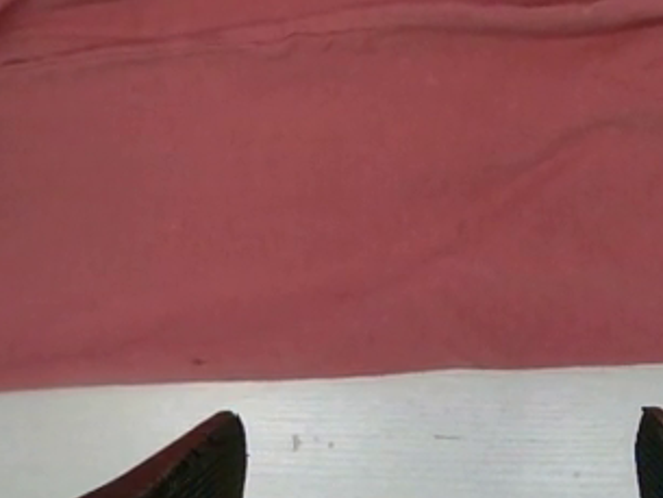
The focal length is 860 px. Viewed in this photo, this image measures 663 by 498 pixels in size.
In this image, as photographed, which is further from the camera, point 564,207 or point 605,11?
point 564,207

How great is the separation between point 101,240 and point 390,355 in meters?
0.130

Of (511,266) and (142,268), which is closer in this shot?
(511,266)

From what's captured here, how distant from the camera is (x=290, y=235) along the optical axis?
341mm

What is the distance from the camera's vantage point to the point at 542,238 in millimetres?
308

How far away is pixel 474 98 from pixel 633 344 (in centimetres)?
10.7

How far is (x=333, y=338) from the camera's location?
1.114 ft

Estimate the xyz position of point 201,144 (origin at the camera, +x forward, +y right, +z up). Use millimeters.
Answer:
(348, -50, 40)

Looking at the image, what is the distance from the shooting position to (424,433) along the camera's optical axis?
0.332 m

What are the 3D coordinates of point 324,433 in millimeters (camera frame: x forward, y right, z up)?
(346, -2, -75)

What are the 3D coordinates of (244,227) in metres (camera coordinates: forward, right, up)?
(0.347, -0.033, 0.008)

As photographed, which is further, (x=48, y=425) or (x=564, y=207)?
(x=48, y=425)

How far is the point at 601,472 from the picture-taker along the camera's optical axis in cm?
31.1

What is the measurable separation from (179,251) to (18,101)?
0.090 m

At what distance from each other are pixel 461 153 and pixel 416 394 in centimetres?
9.5

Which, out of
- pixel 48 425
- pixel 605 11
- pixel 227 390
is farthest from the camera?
pixel 48 425

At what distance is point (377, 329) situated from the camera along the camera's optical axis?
33.3 centimetres

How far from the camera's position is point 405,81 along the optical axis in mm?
317

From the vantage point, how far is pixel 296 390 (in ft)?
1.142

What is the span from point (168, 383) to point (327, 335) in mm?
74

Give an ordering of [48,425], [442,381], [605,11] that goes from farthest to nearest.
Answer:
[48,425] > [442,381] > [605,11]

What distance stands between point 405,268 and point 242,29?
107 millimetres

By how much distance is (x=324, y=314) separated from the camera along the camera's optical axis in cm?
34.0
